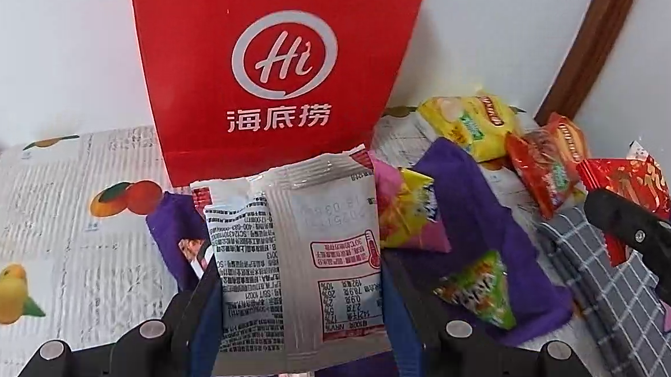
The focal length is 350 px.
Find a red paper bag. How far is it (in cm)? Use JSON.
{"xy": [282, 37], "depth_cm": 25.4}
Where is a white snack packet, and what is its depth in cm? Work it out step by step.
Pixel: (299, 261)
Edges: (219, 271), (379, 258)
Apparent span = sqrt((379 - 219)^2 + (271 - 258)^2) = 161 px
Physical span: about 5.1 cm
Depth = focal length * physical span / apparent span = 350 * 5.1 / 161 = 11.1 cm
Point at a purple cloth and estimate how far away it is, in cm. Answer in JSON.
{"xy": [483, 221], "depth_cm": 35.3}
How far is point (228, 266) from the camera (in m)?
0.10
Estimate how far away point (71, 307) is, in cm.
24.6
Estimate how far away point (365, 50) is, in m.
0.28
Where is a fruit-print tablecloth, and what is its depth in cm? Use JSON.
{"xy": [41, 233], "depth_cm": 28.9}
